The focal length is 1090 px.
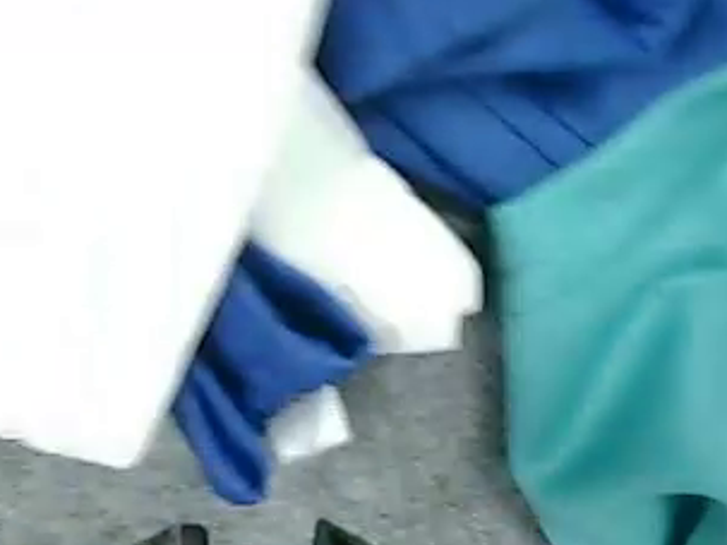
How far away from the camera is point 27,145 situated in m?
0.134

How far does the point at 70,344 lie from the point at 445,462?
9.3 cm

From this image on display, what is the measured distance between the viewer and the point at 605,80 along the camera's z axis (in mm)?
184

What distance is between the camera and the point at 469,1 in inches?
5.62

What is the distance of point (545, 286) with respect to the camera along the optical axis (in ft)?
0.668

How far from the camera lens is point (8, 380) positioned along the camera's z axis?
0.154 m

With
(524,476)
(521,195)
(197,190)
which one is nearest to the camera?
(197,190)

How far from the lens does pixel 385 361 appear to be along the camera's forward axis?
0.209 metres

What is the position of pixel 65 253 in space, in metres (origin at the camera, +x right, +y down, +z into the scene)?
(-0.039, -0.003, 0.141)

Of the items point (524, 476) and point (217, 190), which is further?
point (524, 476)

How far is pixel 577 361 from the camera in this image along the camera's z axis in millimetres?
210

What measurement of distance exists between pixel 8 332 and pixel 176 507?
0.077m

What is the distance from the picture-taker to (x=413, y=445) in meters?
0.216

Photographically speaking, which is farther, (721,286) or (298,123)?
(721,286)

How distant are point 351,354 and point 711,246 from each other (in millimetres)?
84

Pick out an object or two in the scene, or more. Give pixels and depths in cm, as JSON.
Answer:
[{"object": "white cloth", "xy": [29, 97], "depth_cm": 13.2}]

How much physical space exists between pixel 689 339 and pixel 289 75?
0.360 ft

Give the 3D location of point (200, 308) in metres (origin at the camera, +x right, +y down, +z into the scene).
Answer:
(-0.022, 0.005, 0.145)
